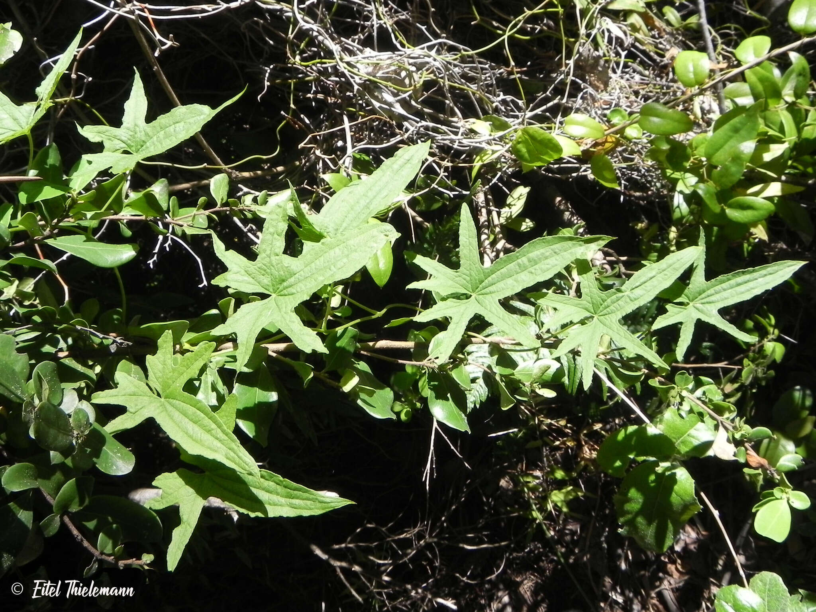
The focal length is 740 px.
- How long is the small oval glossy leaf seen at <95, 250> at its longest point? A rough figure will do.
- 33 millimeters
- How much is the width of the brown branch seen at <379, 345>? A rough figure will do.
- 4 millimeters
